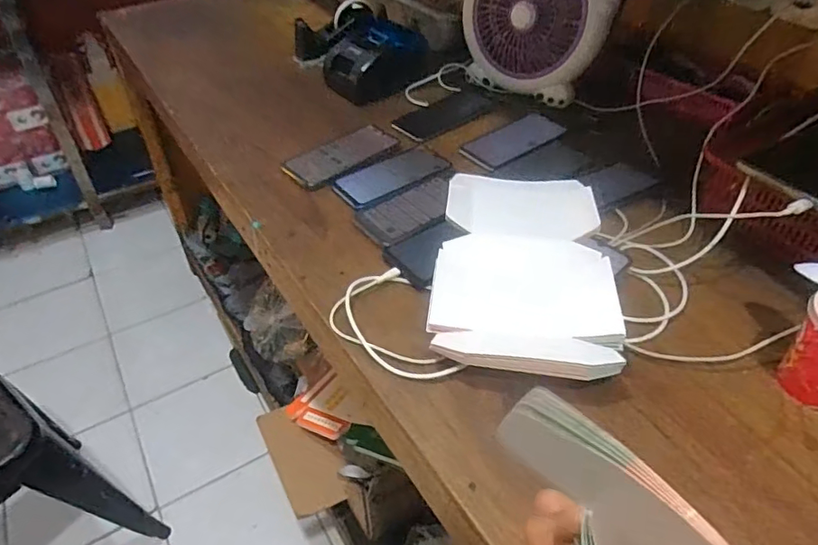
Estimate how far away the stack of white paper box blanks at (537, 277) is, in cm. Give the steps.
Opposite edges: (525, 181), (525, 373)
Physical span parallel to the image plane ≈ 20.7 cm
Apparent span = 373 − 181 = 192 px
Focal length ≈ 540 px
Distance from the camera = focal length × physical span ÷ apparent span = 540 × 20.7 ÷ 192 = 58.2 cm
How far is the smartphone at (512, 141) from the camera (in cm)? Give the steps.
Opposite edges: (471, 160), (554, 122)
Physical span parallel to the image plane ≈ 13.4 cm
Apparent span = √((554 − 471)² + (160 − 122)²) = 91 px
Distance from the camera = focal length × physical span ÷ apparent span = 540 × 13.4 ÷ 91 = 79.5 cm
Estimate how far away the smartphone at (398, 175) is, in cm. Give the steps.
Opposite edges: (341, 198), (440, 157)
Physical span parallel to the image plane ≈ 14.7 cm
Apparent span = √((440 − 341)² + (198 − 157)²) = 107 px
Distance from the camera = focal length × physical span ÷ apparent span = 540 × 14.7 ÷ 107 = 74.2 cm
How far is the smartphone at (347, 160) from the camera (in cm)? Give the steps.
Opposite edges: (292, 179), (390, 134)
Physical span parallel to the image plane ≈ 15.5 cm
Apparent span = √((390 − 292)² + (179 − 134)²) = 108 px
Distance from the camera = focal length × physical span ÷ apparent span = 540 × 15.5 ÷ 108 = 77.5 cm
